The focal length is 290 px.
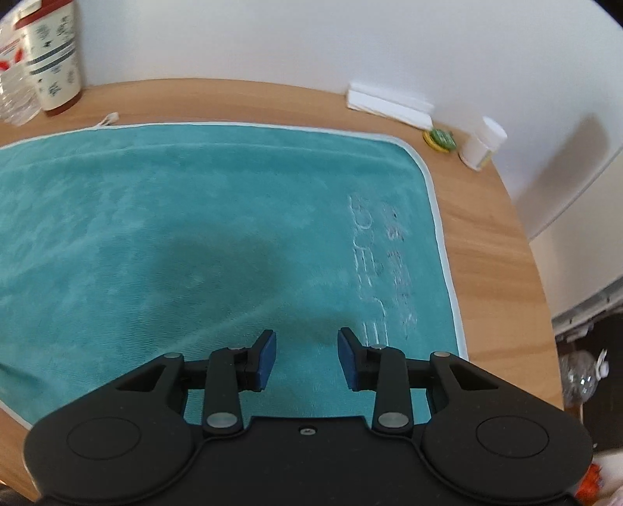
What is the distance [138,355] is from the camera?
0.491ft

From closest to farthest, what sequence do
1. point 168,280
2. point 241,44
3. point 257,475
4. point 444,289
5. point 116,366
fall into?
1. point 257,475
2. point 116,366
3. point 168,280
4. point 444,289
5. point 241,44

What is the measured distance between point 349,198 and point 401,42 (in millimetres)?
233

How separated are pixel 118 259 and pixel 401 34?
378mm

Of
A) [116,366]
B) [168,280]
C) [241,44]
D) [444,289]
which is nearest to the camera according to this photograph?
[116,366]

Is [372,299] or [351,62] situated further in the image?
[351,62]

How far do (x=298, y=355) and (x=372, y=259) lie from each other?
0.09 meters

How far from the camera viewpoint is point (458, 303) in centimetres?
21.6

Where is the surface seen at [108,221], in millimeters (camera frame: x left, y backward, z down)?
(151, -184, -32)

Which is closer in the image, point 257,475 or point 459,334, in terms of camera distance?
point 257,475

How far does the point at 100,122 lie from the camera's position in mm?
232

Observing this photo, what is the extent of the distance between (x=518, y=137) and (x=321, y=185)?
0.40m

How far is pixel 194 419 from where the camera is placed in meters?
0.13

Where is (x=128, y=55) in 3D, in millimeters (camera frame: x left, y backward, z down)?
(235, -258, -277)

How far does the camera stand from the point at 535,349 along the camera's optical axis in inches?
8.23

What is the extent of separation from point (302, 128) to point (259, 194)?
101 mm

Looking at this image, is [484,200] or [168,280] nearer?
[168,280]

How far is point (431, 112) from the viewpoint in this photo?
346 millimetres

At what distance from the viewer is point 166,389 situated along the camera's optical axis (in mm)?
66

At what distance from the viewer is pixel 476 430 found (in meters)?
0.05

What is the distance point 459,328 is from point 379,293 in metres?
0.07

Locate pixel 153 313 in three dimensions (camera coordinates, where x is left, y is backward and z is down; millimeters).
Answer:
(96, -164, 31)

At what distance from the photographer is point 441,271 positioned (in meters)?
0.22
